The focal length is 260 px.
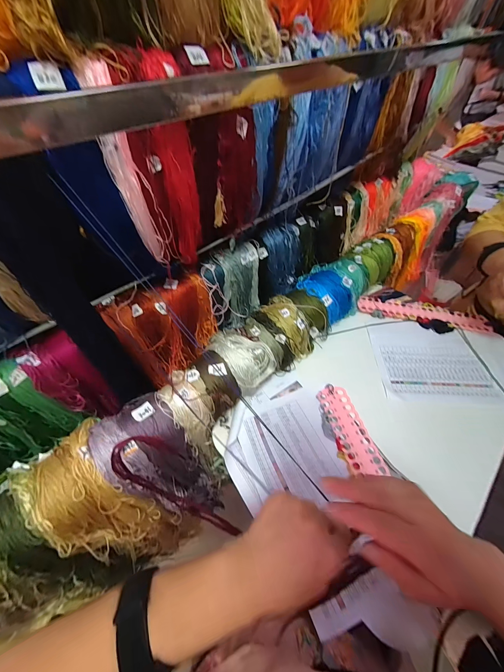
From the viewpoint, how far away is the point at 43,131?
0.216 metres

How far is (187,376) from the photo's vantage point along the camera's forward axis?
41.7cm

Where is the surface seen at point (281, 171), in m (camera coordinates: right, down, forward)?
(0.056, -0.309, 0.485)

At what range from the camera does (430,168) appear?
786 millimetres

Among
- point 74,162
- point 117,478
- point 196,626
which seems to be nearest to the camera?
point 196,626

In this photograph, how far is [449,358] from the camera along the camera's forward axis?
535 millimetres

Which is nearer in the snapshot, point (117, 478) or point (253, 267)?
point (117, 478)

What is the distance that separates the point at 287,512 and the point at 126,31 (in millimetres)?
504

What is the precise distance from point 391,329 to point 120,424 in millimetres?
569

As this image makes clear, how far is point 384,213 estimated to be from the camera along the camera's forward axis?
83.5 centimetres

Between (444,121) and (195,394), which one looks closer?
(195,394)

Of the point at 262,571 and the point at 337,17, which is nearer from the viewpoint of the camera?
the point at 262,571

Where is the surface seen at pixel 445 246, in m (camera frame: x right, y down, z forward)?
(0.987, -0.456, 1.308)

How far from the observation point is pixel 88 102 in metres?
0.228

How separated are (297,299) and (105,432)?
1.306 ft

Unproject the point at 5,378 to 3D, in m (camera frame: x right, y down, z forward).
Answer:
(-0.352, 0.061, 0.370)

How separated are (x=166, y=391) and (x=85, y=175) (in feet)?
0.979

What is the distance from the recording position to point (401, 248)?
0.627m

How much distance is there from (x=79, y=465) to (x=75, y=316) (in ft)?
0.622

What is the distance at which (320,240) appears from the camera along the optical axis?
27.17 inches

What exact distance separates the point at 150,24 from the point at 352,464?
2.076ft

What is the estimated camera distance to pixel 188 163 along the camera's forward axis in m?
0.364

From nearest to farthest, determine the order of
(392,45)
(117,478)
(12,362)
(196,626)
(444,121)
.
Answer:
(196,626) < (117,478) < (12,362) < (392,45) < (444,121)
